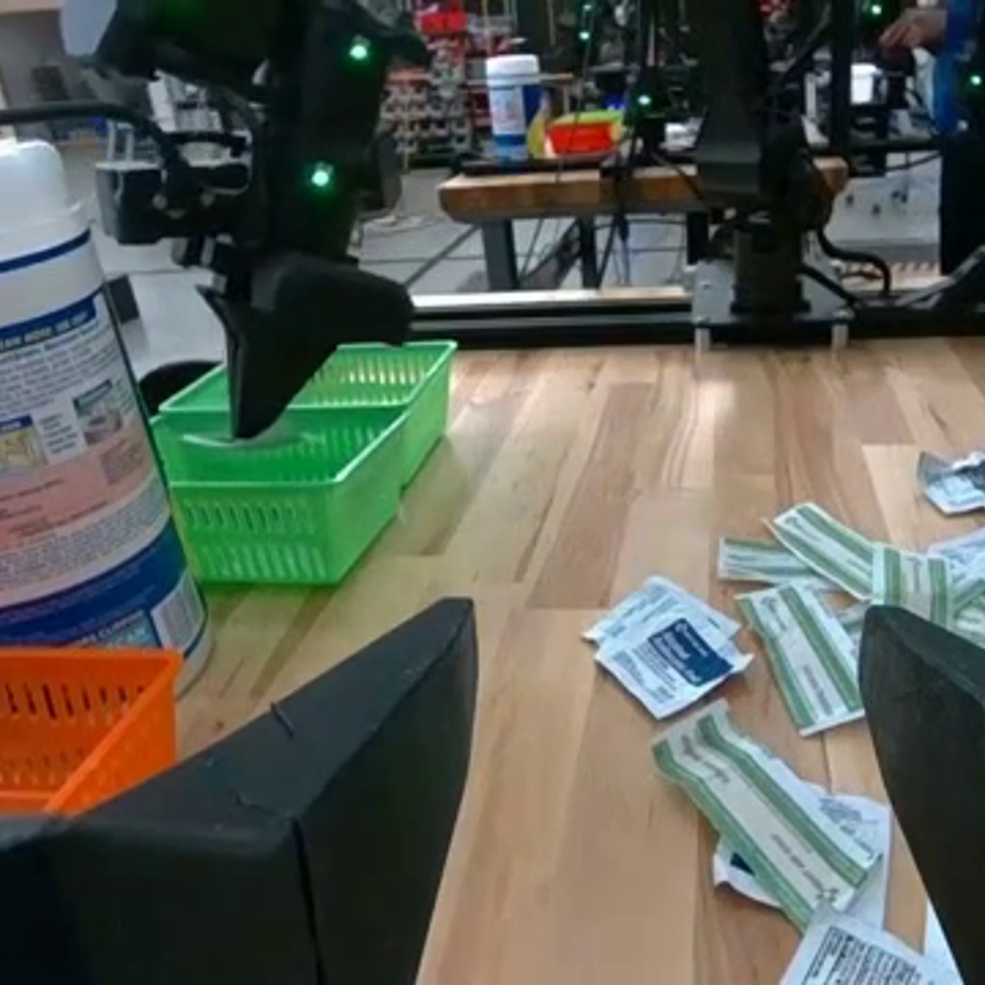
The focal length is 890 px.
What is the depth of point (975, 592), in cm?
39.4
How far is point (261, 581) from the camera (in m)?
0.439
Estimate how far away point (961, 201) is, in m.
1.966
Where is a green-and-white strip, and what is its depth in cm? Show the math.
Location: (742, 783)
Edges: (673, 725), (849, 901)
Size in pixels = sqrt((849 - 673)^2 + (901 - 725)^2) = 249 px
Actual size: about 8.7 cm
Distance from the camera = focal length * actual size / size in pixels = 890 * 8.7 / 249 = 31.1 cm
